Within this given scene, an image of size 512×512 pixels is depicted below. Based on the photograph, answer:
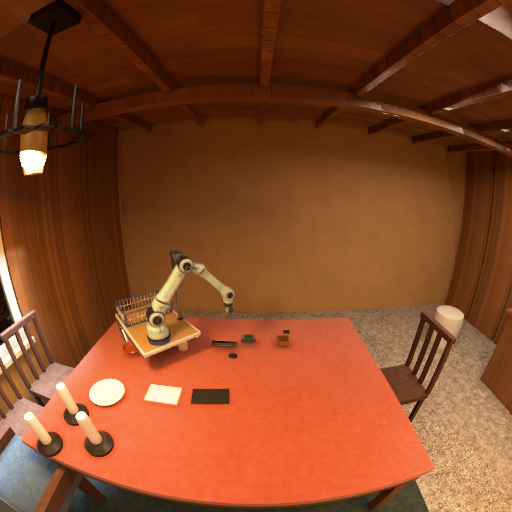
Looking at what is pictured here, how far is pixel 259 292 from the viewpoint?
13.017ft

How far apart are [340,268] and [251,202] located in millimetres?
1728

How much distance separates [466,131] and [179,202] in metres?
3.857

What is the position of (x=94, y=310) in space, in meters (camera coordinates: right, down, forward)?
(-2.107, 0.711, 2.789)

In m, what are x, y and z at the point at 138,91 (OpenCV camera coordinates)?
(-1.135, -1.589, 1.903)

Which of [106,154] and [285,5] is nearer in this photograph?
[285,5]

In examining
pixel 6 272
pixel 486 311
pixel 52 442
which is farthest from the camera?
pixel 486 311

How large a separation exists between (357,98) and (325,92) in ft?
0.980

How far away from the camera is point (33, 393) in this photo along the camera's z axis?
1.358 meters

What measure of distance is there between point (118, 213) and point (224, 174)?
1729 mm

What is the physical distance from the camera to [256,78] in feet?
6.066

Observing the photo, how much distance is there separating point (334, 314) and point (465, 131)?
327.9cm

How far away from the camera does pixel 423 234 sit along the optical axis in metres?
3.701

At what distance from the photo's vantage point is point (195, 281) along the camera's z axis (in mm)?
3912

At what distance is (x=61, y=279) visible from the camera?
2.164 meters

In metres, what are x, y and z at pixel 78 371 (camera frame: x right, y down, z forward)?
(-1.326, 0.863, 1.429)

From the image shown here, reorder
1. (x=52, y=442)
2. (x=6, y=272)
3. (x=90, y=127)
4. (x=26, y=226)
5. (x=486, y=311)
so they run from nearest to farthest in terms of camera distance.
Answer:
(x=52, y=442), (x=6, y=272), (x=26, y=226), (x=90, y=127), (x=486, y=311)

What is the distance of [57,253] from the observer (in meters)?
2.102

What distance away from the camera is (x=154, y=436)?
105.6 centimetres

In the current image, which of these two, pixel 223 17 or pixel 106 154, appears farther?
pixel 106 154

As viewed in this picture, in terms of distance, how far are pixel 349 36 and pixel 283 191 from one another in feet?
8.282

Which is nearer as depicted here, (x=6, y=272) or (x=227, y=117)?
(x=6, y=272)

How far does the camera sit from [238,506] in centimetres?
76.2
